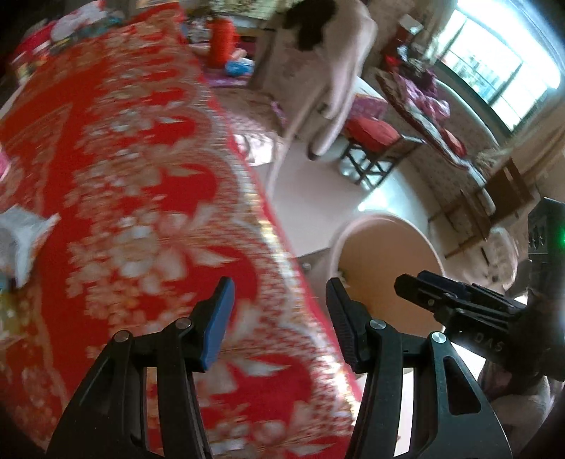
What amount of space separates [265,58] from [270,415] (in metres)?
1.091

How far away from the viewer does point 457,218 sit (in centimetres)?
153.6

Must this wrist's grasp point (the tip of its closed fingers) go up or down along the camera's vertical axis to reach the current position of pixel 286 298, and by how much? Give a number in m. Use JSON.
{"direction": "down", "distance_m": 0.024}

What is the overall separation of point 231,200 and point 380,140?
1229 mm

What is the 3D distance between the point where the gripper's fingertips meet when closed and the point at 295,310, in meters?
0.062

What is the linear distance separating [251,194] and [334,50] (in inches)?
18.90

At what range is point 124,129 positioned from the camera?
0.217 m

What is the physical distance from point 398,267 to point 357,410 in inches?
12.68

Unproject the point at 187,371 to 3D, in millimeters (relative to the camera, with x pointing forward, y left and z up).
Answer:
(55, 30, -45)

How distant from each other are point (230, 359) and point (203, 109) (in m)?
0.312

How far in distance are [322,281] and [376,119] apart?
1433 millimetres

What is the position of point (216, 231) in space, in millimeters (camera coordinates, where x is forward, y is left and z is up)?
(194, 58, 0)

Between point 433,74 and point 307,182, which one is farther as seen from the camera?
point 433,74

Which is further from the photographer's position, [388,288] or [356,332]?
[388,288]

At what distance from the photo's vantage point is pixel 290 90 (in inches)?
26.18

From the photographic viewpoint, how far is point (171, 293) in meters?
0.158

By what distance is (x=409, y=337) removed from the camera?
0.231ft

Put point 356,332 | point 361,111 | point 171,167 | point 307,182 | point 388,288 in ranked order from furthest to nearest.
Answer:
point 361,111, point 307,182, point 388,288, point 171,167, point 356,332

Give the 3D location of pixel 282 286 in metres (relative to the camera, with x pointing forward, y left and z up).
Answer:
(0.187, -0.002, -0.049)

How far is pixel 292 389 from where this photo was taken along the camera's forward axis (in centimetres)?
14.6

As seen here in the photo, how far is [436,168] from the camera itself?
5.260 ft

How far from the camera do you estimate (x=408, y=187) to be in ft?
5.361

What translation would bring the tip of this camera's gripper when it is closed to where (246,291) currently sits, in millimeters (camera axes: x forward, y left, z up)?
(46, 28, -16)

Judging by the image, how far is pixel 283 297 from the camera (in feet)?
0.600

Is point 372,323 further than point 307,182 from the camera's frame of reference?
No

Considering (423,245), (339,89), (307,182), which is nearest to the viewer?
(423,245)

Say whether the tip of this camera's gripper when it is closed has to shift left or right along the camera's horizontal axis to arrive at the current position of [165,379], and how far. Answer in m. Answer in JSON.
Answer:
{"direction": "left", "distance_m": 0.034}
